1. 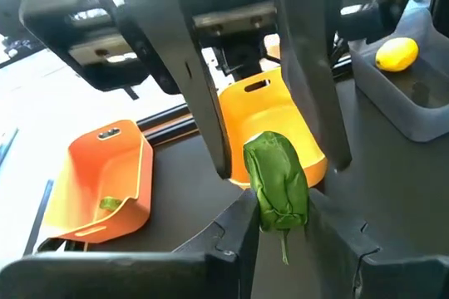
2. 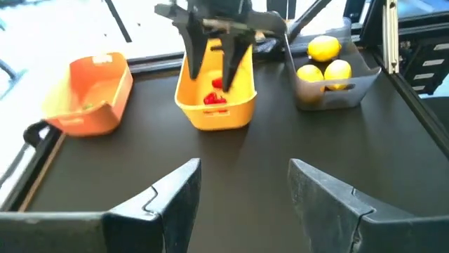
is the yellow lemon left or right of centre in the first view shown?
right
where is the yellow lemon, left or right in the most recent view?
right
